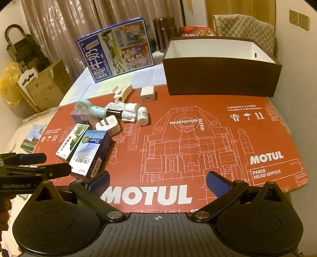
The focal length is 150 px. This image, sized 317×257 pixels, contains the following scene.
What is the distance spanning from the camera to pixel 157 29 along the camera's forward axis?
590 mm

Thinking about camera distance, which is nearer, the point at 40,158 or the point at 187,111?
the point at 40,158

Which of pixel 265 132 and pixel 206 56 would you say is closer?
pixel 265 132

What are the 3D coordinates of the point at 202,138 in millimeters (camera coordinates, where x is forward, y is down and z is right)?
(315, 2, 96)

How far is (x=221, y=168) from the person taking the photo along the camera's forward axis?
0.261 metres

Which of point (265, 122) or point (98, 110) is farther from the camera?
point (98, 110)

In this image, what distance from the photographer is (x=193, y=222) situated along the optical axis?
53 mm

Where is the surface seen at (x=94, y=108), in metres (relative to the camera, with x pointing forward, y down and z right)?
(0.407, -0.085, -0.185)

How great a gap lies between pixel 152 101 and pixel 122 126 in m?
0.120

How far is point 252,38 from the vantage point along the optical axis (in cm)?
59.1

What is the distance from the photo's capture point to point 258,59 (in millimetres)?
404

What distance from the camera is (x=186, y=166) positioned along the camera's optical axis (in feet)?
0.916

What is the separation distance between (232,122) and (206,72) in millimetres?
146

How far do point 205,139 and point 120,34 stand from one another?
1.601 feet

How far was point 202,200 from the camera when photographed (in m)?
0.231

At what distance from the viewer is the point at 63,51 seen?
1377 mm

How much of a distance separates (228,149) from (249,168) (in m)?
0.060
